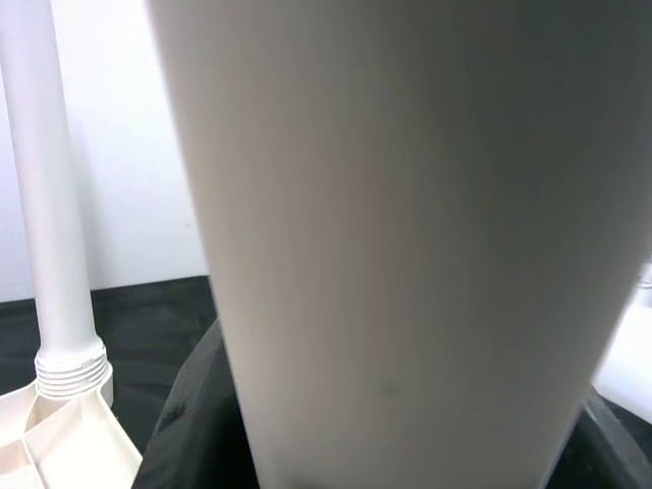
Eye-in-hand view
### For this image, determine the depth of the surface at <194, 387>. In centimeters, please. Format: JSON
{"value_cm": 6.7}

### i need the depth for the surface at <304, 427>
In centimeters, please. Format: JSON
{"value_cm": 6.3}

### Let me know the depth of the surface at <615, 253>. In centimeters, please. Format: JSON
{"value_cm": 5.0}

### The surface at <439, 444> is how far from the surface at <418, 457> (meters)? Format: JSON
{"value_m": 0.004}

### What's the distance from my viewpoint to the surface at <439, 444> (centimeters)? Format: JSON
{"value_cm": 6.0}

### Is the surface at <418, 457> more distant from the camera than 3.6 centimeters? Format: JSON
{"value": true}

